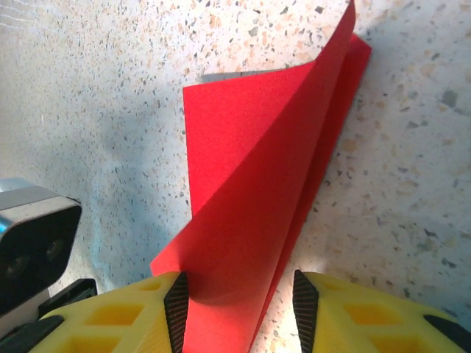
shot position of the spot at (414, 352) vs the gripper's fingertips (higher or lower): lower
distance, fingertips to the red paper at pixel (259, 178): 3.7 centimeters
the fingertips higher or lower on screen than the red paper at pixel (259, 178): lower
